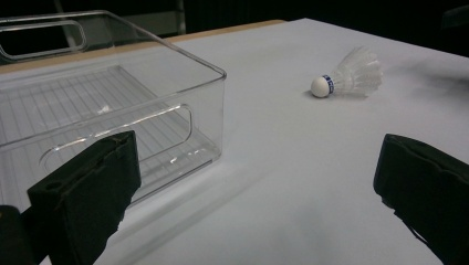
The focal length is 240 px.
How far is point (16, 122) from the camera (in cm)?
24.3
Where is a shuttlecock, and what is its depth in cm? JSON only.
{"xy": [347, 77], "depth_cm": 30.0}
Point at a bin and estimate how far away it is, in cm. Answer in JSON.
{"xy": [111, 104], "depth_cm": 27.8}
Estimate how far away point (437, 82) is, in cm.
37.6
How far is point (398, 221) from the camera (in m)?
0.174
